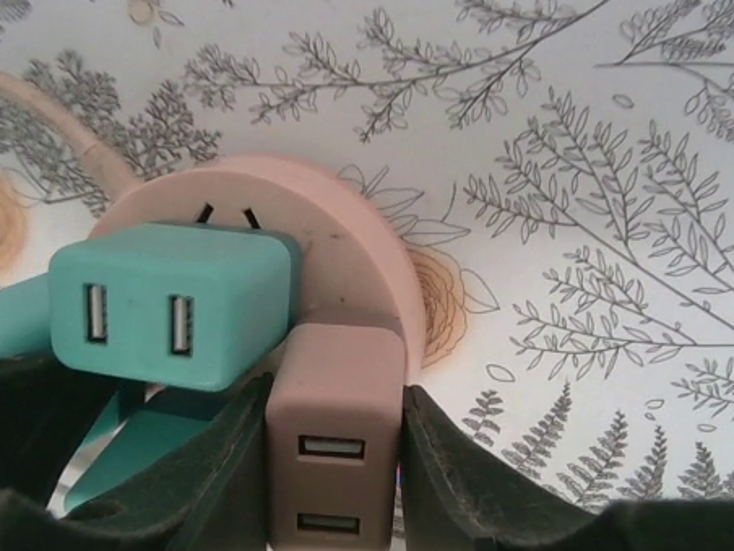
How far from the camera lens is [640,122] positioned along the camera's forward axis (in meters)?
0.177

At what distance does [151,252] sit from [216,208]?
1.52 inches

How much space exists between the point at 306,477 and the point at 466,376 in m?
0.091

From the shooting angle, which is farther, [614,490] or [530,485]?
[614,490]

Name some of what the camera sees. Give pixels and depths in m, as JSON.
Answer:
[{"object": "pink socket", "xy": [327, 210], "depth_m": 0.158}, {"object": "mauve plug", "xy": [335, 447], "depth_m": 0.118}]

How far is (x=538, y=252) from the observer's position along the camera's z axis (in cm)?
18.8

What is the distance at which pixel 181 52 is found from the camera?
190 millimetres

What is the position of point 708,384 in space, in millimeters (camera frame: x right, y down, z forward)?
(101, 32, 189)

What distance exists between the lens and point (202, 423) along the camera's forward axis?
15.2 cm

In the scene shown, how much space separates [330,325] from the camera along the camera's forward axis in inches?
5.73

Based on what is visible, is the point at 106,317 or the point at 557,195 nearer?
the point at 106,317

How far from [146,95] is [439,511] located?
15.8cm

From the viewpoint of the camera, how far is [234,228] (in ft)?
0.515

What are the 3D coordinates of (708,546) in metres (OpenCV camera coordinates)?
(0.018, 0.014, 0.033)

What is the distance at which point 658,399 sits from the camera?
192 mm

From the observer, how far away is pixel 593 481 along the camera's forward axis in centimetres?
20.0

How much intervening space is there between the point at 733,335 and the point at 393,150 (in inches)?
4.37

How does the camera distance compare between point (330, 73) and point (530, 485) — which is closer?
point (530, 485)
